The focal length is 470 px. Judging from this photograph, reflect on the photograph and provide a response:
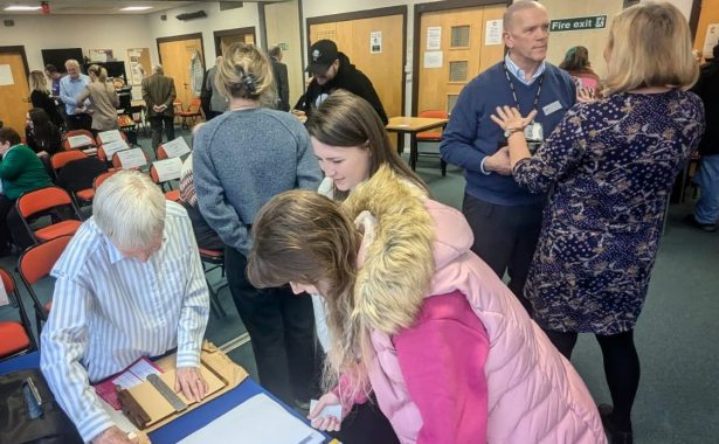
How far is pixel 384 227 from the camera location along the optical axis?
81 cm

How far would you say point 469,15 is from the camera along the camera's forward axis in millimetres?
6016

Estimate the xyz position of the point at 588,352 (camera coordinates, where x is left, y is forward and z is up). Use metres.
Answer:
(-1.14, 2.37, -0.65)

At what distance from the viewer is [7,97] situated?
1030 centimetres

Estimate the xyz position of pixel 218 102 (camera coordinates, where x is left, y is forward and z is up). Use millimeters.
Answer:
(1603, 5375, 1358)

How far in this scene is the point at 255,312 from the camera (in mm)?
1771

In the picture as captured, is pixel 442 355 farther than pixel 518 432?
No

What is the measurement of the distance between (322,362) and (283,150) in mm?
953

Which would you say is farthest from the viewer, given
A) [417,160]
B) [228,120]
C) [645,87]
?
[417,160]

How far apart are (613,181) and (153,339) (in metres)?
1.37

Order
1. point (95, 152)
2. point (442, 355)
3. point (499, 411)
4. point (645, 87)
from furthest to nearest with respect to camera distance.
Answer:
point (95, 152)
point (645, 87)
point (499, 411)
point (442, 355)

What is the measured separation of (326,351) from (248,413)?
0.90 ft

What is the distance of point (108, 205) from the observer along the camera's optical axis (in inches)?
44.2

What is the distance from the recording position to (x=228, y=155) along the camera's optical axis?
5.20 ft

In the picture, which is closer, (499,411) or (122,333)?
(499,411)

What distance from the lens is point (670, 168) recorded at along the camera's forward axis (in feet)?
4.25

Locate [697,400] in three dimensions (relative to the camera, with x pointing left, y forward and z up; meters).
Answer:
(-1.45, 2.04, -0.77)

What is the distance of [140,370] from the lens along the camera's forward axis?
130cm

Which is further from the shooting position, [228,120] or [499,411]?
[228,120]

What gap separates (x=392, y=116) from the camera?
283 inches

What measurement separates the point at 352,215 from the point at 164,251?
2.20 feet

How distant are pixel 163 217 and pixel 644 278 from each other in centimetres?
140

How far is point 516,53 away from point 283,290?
1.25 meters
